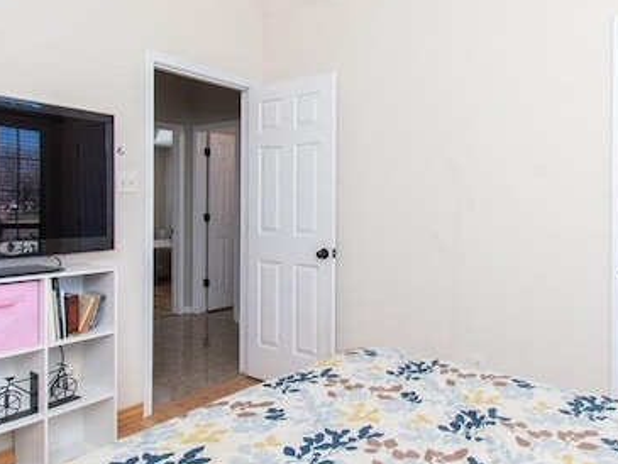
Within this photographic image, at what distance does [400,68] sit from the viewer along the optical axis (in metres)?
2.88

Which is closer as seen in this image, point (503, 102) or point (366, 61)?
point (503, 102)

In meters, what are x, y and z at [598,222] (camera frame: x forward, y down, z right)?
(2.21, -0.04, 1.38)

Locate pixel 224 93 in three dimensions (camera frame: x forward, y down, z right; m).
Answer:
(5.13, -1.41, -0.83)

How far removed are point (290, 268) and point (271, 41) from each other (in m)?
1.61

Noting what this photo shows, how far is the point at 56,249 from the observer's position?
2.46 m

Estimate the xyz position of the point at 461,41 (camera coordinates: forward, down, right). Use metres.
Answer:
(2.62, -1.05, 0.85)

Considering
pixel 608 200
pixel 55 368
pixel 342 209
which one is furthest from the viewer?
pixel 342 209

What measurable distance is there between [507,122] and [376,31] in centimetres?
103

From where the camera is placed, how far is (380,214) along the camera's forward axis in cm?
303

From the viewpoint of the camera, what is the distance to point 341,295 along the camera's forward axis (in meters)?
3.26

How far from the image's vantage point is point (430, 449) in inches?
48.4

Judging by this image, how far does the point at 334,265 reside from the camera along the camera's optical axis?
3.18 metres

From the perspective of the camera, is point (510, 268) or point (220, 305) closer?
point (510, 268)

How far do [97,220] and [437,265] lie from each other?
5.89 feet

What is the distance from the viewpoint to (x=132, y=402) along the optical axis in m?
3.01

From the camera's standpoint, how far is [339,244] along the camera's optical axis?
324 centimetres

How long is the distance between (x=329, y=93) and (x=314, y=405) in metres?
2.10

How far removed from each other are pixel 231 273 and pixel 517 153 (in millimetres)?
4079

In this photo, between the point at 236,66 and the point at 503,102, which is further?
the point at 236,66

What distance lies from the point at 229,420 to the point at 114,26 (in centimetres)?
225

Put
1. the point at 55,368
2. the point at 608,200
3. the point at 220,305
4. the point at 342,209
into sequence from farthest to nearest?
1. the point at 220,305
2. the point at 342,209
3. the point at 55,368
4. the point at 608,200

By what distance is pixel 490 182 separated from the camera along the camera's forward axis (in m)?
2.55
